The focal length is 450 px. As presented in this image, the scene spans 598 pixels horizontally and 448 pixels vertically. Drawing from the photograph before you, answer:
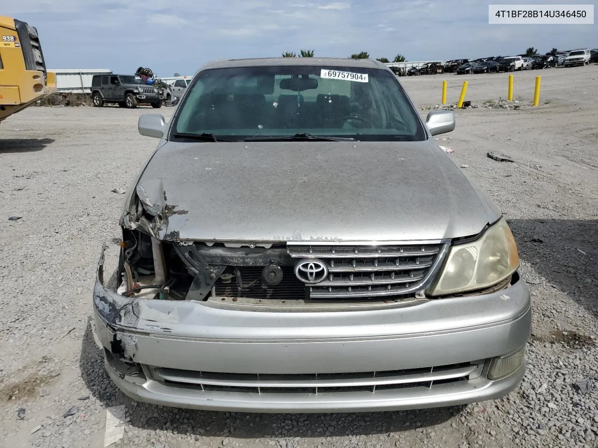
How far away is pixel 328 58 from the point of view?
3.78 metres

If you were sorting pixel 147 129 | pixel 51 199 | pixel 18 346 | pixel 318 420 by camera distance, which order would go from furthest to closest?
pixel 51 199 → pixel 147 129 → pixel 18 346 → pixel 318 420

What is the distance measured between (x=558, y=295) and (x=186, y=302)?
287cm

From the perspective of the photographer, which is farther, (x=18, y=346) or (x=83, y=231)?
(x=83, y=231)

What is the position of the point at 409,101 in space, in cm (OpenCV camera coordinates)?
(81, -91, 337)

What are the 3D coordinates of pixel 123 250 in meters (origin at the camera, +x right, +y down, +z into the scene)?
(-0.87, 0.13, 2.25)

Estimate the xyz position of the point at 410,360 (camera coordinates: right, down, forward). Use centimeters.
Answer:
(44, 54, 179)

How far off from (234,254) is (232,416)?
91 cm

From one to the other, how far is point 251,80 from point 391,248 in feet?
6.65

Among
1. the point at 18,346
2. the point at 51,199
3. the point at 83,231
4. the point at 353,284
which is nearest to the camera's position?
the point at 353,284

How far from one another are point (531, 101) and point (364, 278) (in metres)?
20.7

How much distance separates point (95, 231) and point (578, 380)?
4.52 meters

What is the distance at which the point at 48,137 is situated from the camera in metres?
12.9

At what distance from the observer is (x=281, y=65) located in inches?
138

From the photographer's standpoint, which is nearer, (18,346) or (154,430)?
(154,430)

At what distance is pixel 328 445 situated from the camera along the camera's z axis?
211cm

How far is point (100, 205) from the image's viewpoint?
5.91 meters

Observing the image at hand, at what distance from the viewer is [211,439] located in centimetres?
215

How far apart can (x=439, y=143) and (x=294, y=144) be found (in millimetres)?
8919

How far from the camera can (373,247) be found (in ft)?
6.22

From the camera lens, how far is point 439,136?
1185cm

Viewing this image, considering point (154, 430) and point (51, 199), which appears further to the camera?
point (51, 199)

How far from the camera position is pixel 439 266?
76.5 inches
